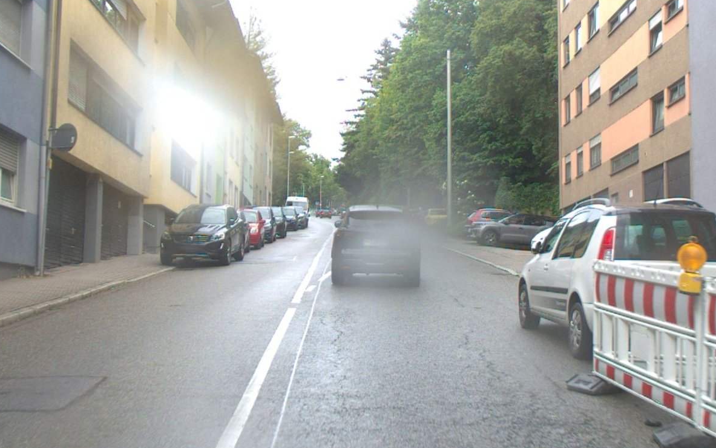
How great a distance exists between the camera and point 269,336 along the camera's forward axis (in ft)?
38.2

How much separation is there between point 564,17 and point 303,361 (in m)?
40.0

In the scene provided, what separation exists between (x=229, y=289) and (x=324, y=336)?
7.17 meters

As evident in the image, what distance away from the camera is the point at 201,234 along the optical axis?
26743 millimetres

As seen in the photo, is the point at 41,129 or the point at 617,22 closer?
the point at 41,129

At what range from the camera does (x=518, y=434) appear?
22.4ft

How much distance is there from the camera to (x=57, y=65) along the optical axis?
70.4 feet

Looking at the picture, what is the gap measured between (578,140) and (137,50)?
21633 mm

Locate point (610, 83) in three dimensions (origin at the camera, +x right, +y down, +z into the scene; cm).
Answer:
(1016, -540, 3909)

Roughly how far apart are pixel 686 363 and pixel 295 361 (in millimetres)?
4334

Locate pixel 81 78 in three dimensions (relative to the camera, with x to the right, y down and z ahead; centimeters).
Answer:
(-697, -350, 2467)

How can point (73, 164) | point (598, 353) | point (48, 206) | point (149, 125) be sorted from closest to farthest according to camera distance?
1. point (598, 353)
2. point (48, 206)
3. point (73, 164)
4. point (149, 125)

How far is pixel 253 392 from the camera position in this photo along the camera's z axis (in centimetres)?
833

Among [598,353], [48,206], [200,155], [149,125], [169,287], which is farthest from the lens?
[200,155]

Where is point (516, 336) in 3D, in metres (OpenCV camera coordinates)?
(1.94, 1.32, 11.95)

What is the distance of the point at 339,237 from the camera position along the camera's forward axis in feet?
62.8

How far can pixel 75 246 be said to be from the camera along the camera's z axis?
82.9ft

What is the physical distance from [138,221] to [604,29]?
20548 mm

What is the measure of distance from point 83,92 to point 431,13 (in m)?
52.5

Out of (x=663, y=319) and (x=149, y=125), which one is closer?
(x=663, y=319)

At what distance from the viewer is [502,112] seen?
55.3 meters

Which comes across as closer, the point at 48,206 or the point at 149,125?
the point at 48,206

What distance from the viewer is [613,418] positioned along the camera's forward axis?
7.66 meters
